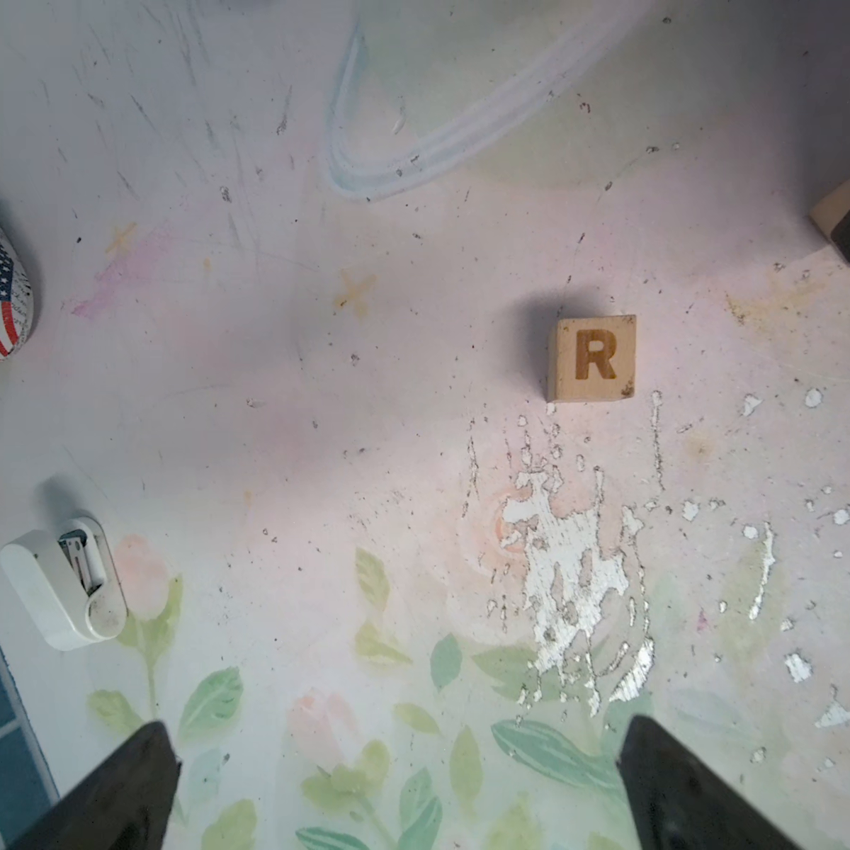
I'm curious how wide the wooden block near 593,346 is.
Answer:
0.032 m.
